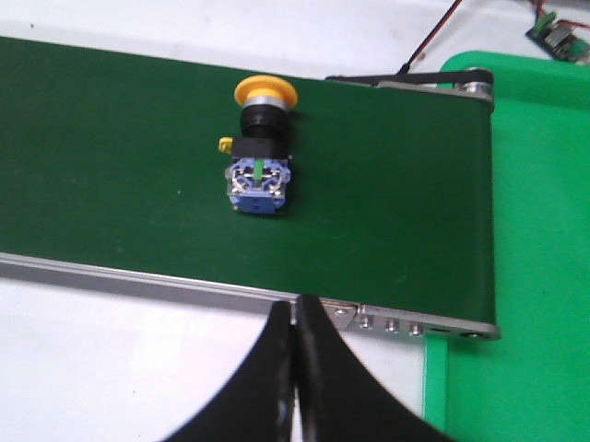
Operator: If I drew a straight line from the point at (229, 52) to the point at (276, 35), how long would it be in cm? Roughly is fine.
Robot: About 5 centimeters
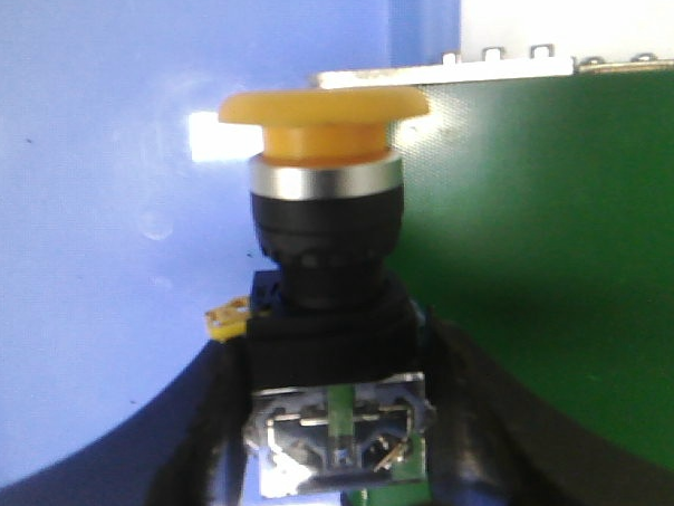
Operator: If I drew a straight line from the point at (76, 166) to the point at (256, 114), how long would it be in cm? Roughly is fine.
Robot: About 15 centimeters
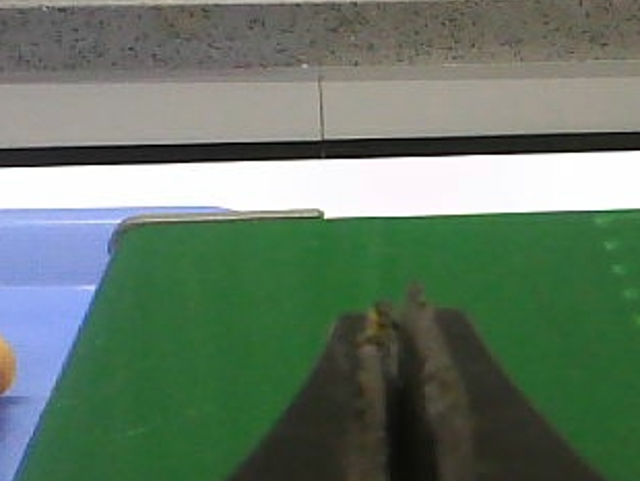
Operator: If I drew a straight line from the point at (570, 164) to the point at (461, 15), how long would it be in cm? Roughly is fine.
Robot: About 10 centimeters
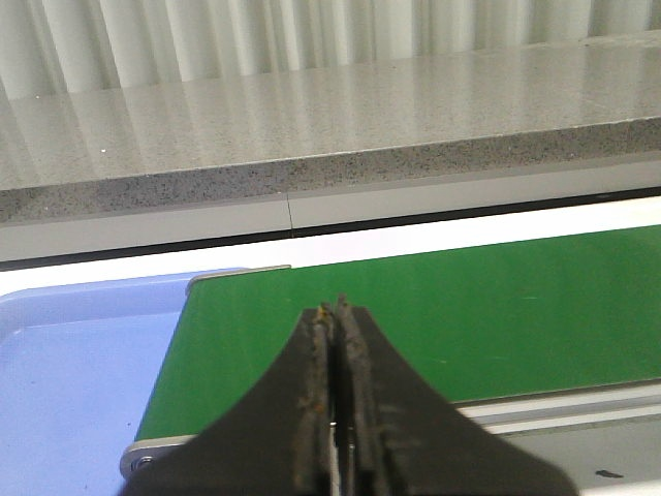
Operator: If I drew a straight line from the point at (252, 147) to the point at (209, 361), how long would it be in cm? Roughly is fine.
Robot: About 34 centimeters
